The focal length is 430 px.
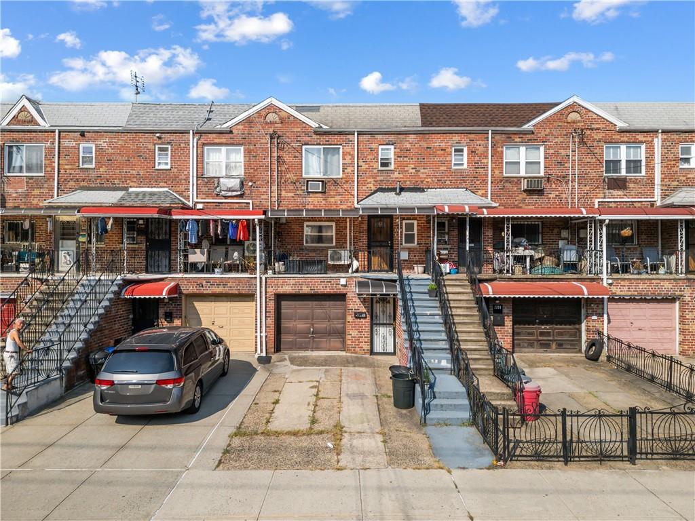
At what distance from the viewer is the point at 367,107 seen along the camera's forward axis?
19844 mm

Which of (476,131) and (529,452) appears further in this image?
(476,131)

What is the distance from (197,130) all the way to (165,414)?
11.7m

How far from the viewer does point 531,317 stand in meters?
16.5

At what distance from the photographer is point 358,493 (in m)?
6.63

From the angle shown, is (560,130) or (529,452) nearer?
(529,452)

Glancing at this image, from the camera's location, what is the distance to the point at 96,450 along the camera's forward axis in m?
8.09

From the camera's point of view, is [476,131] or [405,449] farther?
[476,131]

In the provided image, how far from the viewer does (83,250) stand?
16.9 m

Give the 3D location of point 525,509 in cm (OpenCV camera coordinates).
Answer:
(256, 357, 619)

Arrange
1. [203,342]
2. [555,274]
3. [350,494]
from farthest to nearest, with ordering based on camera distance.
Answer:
[555,274] > [203,342] > [350,494]

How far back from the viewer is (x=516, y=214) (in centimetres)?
1515

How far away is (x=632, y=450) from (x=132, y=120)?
20545mm

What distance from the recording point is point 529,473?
23.7 ft

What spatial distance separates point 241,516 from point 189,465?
1.97 m

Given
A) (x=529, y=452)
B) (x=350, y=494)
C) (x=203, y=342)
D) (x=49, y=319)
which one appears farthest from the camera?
(x=49, y=319)

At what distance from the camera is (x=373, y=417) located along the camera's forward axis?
9.77 meters

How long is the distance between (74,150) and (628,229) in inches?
880

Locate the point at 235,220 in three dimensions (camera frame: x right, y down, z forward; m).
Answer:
(-4.18, -1.51, 16.12)

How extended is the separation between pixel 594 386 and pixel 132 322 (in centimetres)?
1558

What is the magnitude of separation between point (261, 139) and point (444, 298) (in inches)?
386

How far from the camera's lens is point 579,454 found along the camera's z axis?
25.1 ft

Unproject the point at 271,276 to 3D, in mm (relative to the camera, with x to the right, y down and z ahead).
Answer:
(-2819, 589, 15906)
